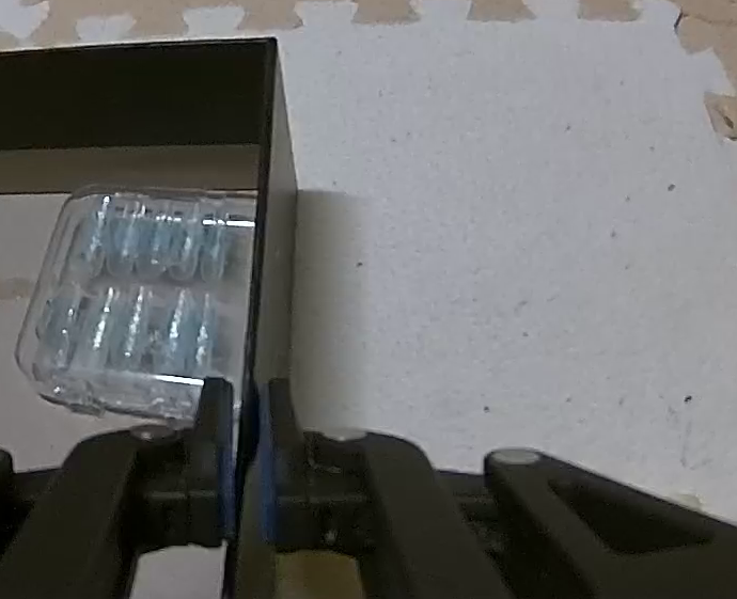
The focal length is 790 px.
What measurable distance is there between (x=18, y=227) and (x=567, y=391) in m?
0.19

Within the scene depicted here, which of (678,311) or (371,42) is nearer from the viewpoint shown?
(678,311)

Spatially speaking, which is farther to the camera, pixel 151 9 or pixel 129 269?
pixel 151 9

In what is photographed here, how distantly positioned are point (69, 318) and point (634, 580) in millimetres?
198

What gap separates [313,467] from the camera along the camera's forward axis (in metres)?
0.11

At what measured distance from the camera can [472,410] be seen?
0.755ft

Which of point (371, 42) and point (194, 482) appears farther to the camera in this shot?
point (371, 42)

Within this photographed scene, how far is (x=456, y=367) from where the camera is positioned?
9.31 inches

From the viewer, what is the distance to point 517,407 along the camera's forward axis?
23.0 cm

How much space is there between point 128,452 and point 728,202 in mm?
237

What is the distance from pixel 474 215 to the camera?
0.859ft

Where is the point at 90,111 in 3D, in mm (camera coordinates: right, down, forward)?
(-85, -57, 230)

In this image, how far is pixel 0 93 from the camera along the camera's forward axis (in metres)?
0.22

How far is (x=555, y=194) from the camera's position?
266 millimetres

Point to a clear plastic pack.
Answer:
(145, 303)

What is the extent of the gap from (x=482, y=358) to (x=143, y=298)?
102 mm

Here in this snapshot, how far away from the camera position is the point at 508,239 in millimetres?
257

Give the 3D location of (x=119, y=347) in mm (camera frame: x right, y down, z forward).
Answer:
(-71, 15, 222)

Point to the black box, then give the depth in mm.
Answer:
(12, 92), 223 mm
